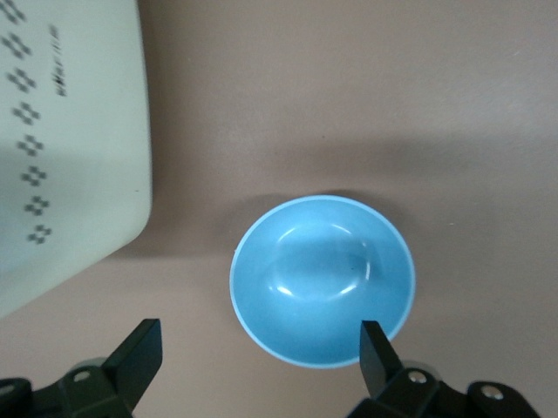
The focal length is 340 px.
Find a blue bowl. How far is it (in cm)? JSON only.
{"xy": [323, 265], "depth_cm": 29.2}
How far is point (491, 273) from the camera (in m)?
0.292
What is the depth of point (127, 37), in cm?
22.0
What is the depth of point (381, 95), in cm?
26.8
